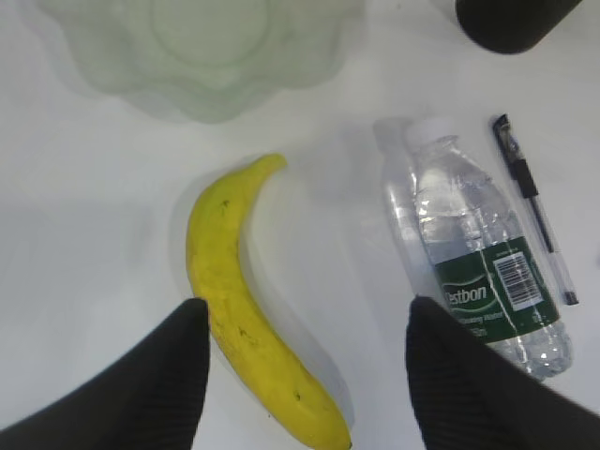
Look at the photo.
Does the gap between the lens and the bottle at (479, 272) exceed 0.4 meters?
No
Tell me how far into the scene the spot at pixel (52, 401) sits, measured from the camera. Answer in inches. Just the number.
11.2
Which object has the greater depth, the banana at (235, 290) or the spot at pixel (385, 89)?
spot at pixel (385, 89)
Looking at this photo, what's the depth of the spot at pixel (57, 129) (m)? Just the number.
0.322
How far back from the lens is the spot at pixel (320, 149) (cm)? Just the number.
34.1
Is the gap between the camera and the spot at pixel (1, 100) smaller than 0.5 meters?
Yes
